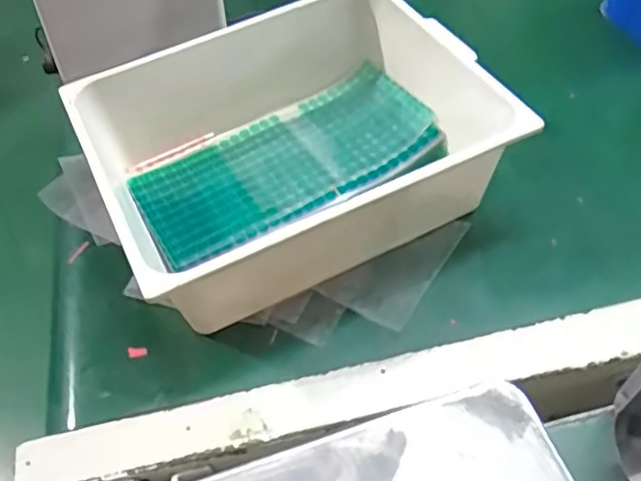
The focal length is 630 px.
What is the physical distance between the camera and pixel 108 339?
55.9 cm

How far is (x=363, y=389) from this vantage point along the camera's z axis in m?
0.515

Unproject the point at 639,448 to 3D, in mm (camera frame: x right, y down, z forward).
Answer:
(232, 151, 465)

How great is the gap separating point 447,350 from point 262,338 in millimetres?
160

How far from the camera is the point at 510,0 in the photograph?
0.860 m

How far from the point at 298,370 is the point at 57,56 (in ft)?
1.665

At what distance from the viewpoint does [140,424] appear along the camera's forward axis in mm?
506

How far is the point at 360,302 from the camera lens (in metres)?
0.570

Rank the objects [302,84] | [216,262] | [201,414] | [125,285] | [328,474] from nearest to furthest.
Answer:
[328,474] < [216,262] < [201,414] < [125,285] < [302,84]

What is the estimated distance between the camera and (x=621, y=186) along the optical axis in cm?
63.7

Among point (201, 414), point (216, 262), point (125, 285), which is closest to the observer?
point (216, 262)

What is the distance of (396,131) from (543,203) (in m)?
0.167

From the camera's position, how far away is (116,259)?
24.42 inches

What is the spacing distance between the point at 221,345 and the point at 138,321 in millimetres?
83

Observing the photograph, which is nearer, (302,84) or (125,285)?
(125,285)

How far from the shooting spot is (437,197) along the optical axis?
0.553 m

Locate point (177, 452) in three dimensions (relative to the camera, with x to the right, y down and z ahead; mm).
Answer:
(-112, 166, 485)

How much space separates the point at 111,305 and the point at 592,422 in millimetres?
426

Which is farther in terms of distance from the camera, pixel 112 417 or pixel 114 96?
pixel 114 96

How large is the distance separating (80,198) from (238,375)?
273mm

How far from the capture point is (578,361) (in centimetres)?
51.9

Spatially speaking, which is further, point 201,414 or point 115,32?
point 115,32

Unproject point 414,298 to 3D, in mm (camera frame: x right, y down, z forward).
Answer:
(83, 51, 559)
